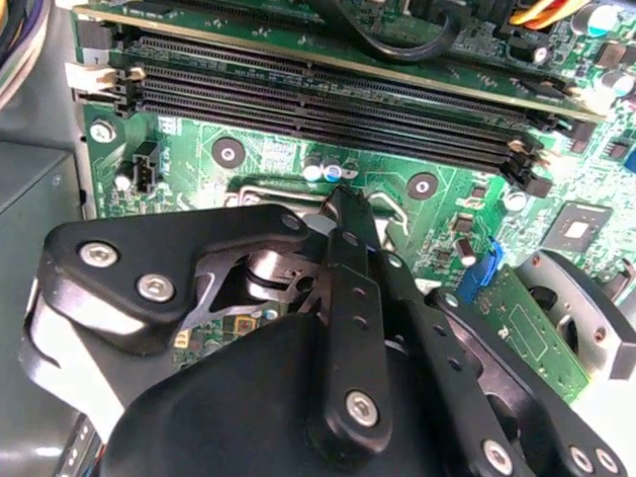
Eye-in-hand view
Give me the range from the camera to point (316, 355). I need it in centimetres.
The depth is 7.5 centimetres.
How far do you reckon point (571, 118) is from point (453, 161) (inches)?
I get 1.5 inches.
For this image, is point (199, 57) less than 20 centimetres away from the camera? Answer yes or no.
Yes.
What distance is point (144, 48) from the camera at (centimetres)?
The depth is 12.4 centimetres.
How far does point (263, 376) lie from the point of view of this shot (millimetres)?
Close to 70 millimetres.
